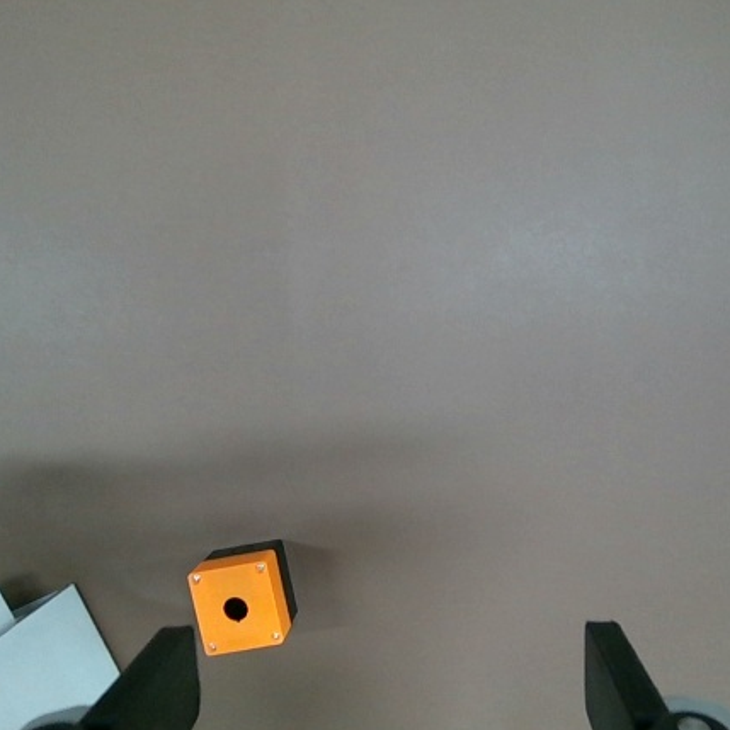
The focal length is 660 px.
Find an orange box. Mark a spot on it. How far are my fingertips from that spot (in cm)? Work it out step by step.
Where the fingertips would meet: at (391, 635), depth ≈ 16.4 cm
Orange box: at (244, 596), depth ≈ 58.7 cm
Ahead = object depth − fingertip depth = 58.7 − 16.4 = 42.3 cm
Right of the fingertips ≈ -16.0 cm
Down from the fingertips ≈ 12.0 cm
Total distance = √(ahead² + right² + down²) = √(42.3² + (-16.0)² + 12.0²) = 46.8 cm
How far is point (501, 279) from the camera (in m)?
0.61
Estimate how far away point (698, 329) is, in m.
0.61
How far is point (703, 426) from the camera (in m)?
0.62
